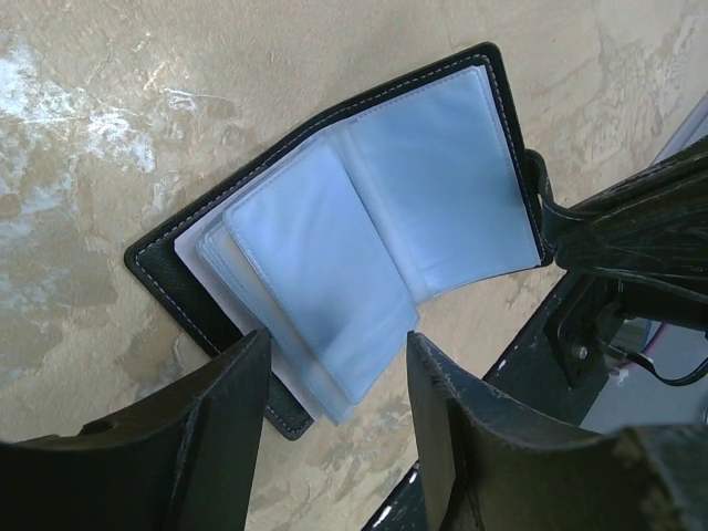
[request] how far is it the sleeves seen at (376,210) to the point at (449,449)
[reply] Roughly 10.6 cm
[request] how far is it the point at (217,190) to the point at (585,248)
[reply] Roughly 12.4 cm
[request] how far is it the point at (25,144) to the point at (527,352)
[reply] Roughly 28.2 cm
